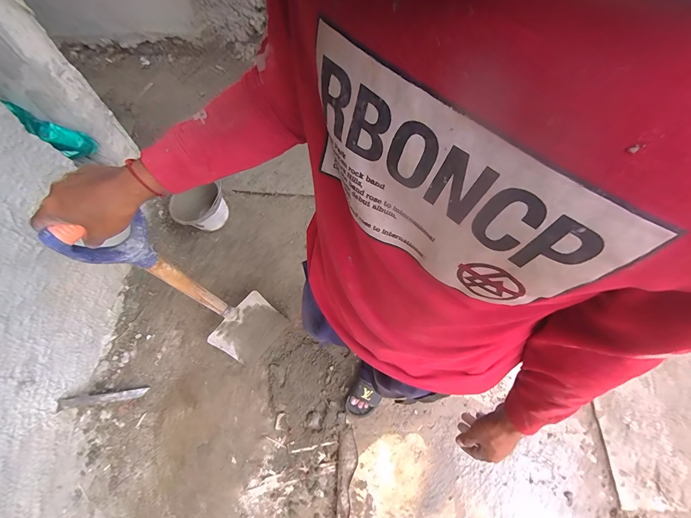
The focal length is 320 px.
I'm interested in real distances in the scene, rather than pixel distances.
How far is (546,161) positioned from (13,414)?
1307mm

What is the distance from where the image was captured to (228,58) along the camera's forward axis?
5.920ft

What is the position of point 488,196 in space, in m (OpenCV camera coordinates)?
(0.081, -0.035, 0.181)

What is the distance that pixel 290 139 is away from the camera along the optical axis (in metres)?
0.392

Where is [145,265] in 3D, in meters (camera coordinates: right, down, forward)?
(-0.340, 0.012, 0.532)

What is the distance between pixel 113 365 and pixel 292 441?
2.343 ft

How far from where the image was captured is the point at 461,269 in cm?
23.4

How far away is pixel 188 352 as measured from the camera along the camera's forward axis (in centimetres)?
122.3

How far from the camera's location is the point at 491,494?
1028mm

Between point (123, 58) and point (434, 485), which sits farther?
point (123, 58)

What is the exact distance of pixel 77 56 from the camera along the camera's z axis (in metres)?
1.626

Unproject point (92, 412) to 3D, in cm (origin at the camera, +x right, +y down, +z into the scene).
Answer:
(-86.8, 52.6, 106.6)

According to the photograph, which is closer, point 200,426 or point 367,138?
point 367,138

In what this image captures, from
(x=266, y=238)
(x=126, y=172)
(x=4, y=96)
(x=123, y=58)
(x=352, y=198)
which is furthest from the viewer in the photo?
(x=123, y=58)

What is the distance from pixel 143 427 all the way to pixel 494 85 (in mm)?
1413

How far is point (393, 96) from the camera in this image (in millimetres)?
180

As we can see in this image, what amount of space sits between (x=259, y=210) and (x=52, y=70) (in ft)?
2.643

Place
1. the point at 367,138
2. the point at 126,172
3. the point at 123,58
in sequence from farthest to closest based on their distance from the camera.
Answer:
the point at 123,58 → the point at 126,172 → the point at 367,138

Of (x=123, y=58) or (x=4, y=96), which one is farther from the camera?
(x=123, y=58)

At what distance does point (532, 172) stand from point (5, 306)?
3.953 feet

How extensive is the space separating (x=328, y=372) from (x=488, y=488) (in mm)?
654

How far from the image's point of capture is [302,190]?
1528 mm

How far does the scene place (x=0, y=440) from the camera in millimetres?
813
